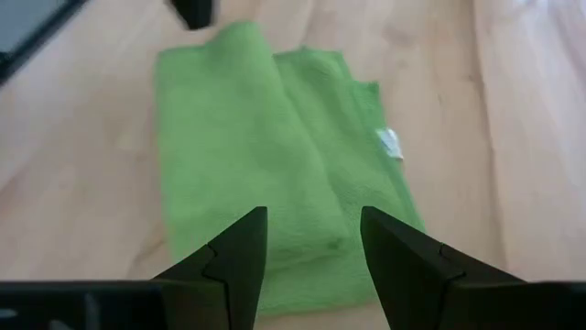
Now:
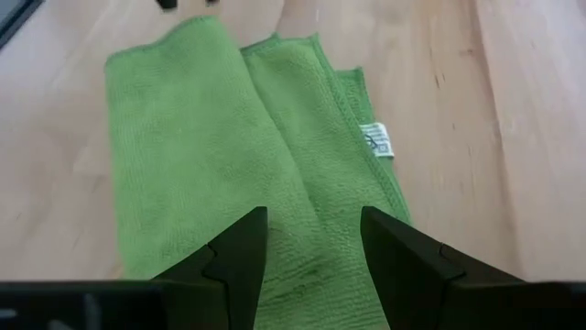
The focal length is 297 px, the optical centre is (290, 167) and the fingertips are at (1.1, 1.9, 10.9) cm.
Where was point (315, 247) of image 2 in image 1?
[335, 227]
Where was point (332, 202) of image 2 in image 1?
[351, 189]
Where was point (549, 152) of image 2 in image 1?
[533, 168]
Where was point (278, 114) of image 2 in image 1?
[305, 114]
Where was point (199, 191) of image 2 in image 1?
[237, 172]
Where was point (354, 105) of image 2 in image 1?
[371, 113]
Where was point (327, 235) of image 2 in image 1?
[345, 217]
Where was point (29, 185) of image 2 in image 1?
[81, 159]
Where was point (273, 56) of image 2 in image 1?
[303, 64]
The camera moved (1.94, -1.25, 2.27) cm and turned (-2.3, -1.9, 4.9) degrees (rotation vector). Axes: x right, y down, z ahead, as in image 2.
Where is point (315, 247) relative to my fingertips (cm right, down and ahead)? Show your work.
In image 1: (335, 227)
Lens distortion: small
With the camera's turn undone = (335, 227) rotated by (2.3, 1.9, -4.9) degrees = (349, 211)
Disparity in y = 211 - 247 = -36 px
Pixels from centre = 211 - 167 = 44 px
Depth = (focal length × move down - pixels from centre × move ahead) / disparity = (297 × (-1.25) - 44 × 2.27) / (-36) = (-371.25 - 99.88) / (-36) = -471.13 / (-36) = 13.1 cm
Right of the camera = (x - centre x) × depth / focal length = (315 - 290) × 13.1 / 297 = 1.1 cm
Down from the camera = (y - centre y) × depth / focal length = (247 - 167) × 13.1 / 297 = 3.5 cm
From the fingertips = (right, down, depth) - fingertips = (1.1, 3.5, 13.1) - (1.1, 1.9, 10.9) = (0.0, 1.6, 2.2) cm
Between the fingers? no
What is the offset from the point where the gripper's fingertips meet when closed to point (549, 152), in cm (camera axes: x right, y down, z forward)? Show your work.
In image 1: (533, 168)
Lens distortion: small
With the camera's turn undone = (533, 168) rotated by (2.3, 1.9, -4.9) degrees = (549, 134)
Disparity in y = 134 - 152 = -18 px
Pixels from centre = 134 - 167 = -33 px
Depth = (focal length × move down - pixels from centre × move ahead) / disparity = (297 × (-1.25) - (-33) × 2.27) / (-18) = (-371.25 - (-74.91)) / (-18) = -296.34 / (-18) = 16.5 cm
Right of the camera ≈ 14.6 cm
Down from the camera ≈ -0.8 cm
From the fingertips = (right, down, depth) - fingertips = (14.6, -0.8, 16.5) - (1.1, 1.9, 10.9) = (13.5, -2.7, 5.6) cm
Between the fingers? no
